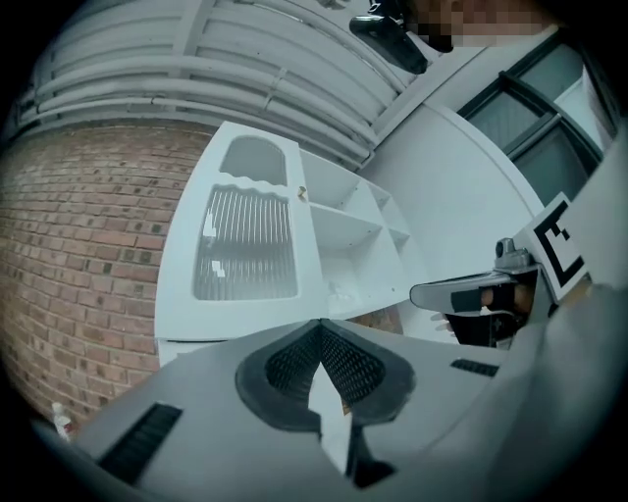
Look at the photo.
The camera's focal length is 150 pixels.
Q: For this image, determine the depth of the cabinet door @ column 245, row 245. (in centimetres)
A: 25.9 centimetres
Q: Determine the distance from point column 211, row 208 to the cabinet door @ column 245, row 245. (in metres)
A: 0.101 metres
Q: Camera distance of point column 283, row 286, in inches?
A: 10.2 inches
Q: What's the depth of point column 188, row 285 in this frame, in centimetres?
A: 17.5 centimetres
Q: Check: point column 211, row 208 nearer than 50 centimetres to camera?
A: yes
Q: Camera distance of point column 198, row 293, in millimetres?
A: 181 millimetres
